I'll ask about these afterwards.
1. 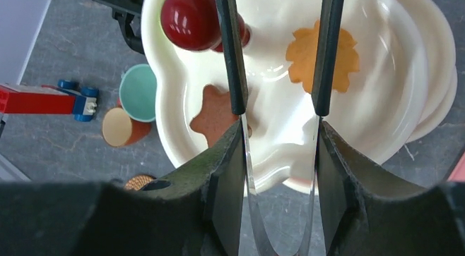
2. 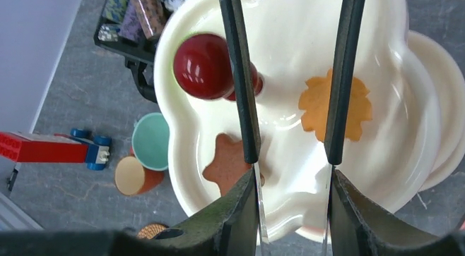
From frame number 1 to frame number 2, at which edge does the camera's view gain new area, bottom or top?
Top.
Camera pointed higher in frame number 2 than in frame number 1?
Yes.
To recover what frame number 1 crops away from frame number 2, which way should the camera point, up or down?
Up.
